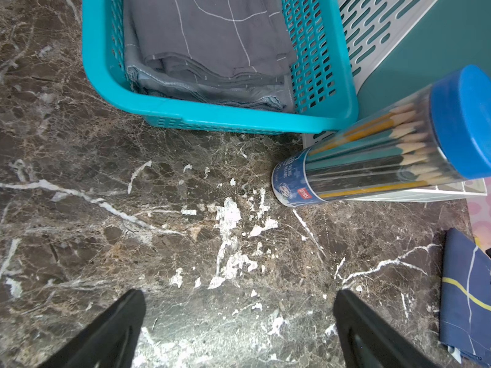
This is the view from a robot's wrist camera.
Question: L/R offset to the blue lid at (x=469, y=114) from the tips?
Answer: Right: 13.0 centimeters.

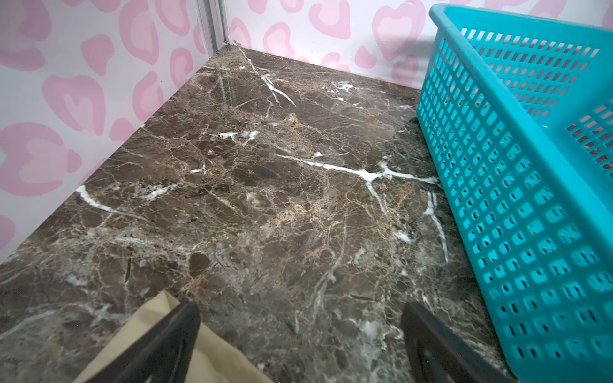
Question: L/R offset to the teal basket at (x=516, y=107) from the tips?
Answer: Right: 12.8 centimeters.

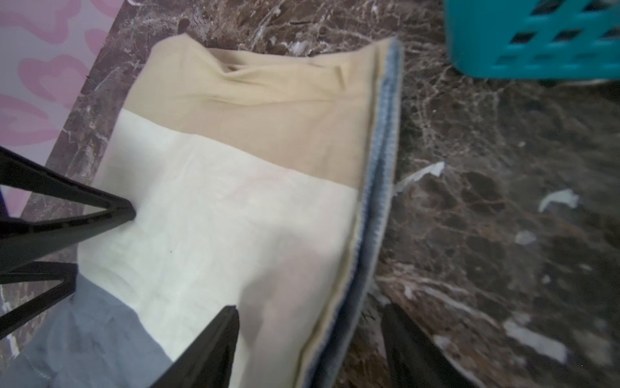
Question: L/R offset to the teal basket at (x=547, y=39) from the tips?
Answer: Right: 7.7 centimeters.

